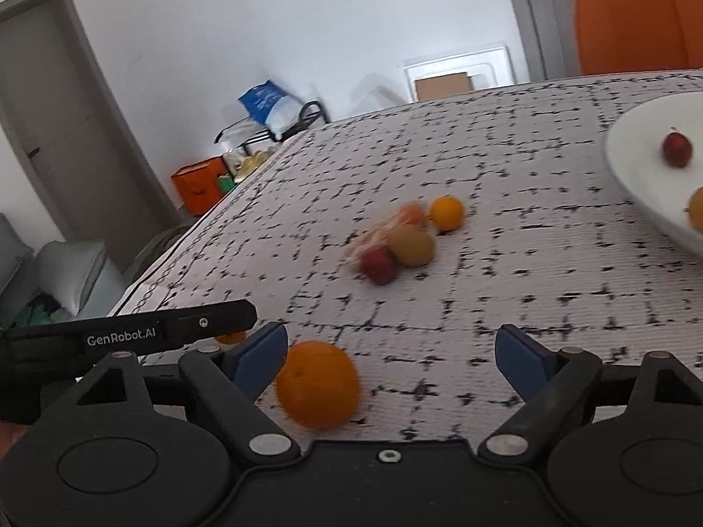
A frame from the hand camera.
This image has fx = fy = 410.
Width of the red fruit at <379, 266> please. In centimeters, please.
2.5 centimeters

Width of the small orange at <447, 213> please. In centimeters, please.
2.4 centimeters

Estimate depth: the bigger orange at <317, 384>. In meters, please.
0.163 meters

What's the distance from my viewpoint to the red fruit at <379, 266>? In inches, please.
9.6 inches

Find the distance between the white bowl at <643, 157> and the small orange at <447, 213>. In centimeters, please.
14.5 centimeters

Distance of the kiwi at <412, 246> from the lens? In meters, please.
0.245 meters

